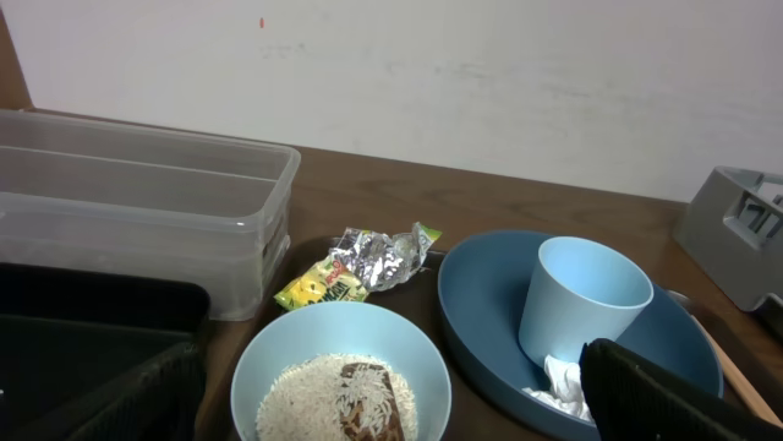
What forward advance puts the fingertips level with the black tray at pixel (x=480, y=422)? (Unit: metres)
Roughly 0.105 metres ahead of the tips.
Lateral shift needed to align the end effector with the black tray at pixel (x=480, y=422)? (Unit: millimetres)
My estimate is 57 millimetres to the right.
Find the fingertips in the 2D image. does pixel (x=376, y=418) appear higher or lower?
Pixel (x=376, y=418) is lower in the 2D image.
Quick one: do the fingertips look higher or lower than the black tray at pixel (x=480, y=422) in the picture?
In the picture, the fingertips appear higher than the black tray at pixel (x=480, y=422).
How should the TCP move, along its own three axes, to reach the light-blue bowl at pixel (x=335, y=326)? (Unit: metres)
Go 0.040 metres to the left, 0.114 metres down and 0.144 metres forward.
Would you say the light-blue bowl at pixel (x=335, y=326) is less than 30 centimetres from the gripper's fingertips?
yes
